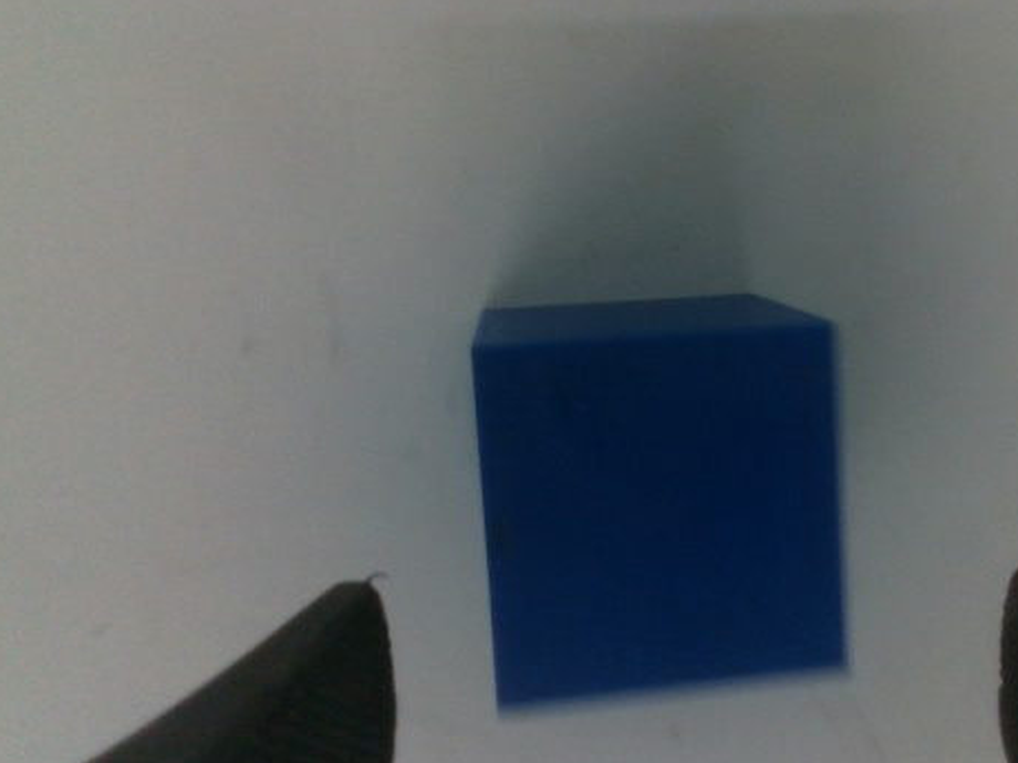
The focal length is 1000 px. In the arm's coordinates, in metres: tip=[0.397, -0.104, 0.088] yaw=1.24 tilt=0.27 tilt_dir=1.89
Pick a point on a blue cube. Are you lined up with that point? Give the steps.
Blue cube: at (662, 503)
Spot straight below the gripper: (657, 586)
Gap right in the picture ≈ 0.001 m
Gap up in the picture ≈ 0.012 m
Picture right, in the arm's axes = (cos(yaw), sin(yaw)) = (cos(1.24), sin(1.24)) = (0.325, 0.946)
Picture up, in the arm's axes = (-sin(yaw), cos(yaw)) = (-0.946, 0.325)
Move = gap right · picture right + gap up · picture up = 0.001 · (0.325, 0.946) + 0.012 · (-0.946, 0.325) = (-0.011, 0.005) m
Target = tip + move = (0.397, -0.104) + (-0.011, 0.005) = (0.386, -0.099) m
Length of the move = √((-0.011)² + 0.005²) = 0.012 m
Lined up (within 0.02 m)? 0.012 < 0.02, so yes
